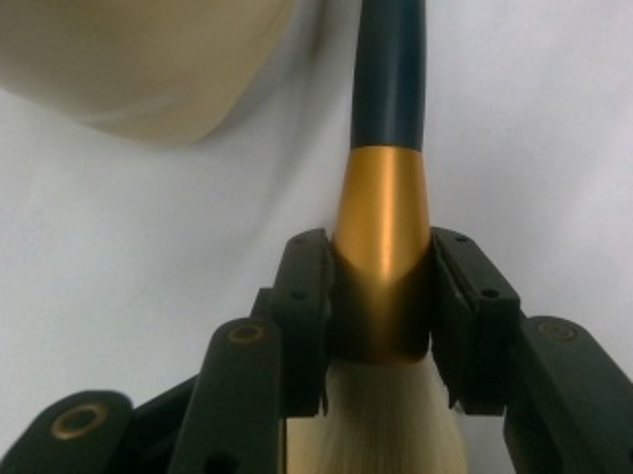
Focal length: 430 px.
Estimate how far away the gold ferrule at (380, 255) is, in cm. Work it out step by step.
Real size ≈ 3.9 cm
Endpoints: (379, 362), (383, 147)
Size in pixels = √((383 − 379)² + (362 − 147)²) = 215 px
Distance from the camera = focal length × real size / size in pixels = 430 × 3.9 / 215 = 7.8 cm
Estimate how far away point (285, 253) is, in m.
0.086
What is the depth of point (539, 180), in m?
0.123
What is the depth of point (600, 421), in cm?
5.0
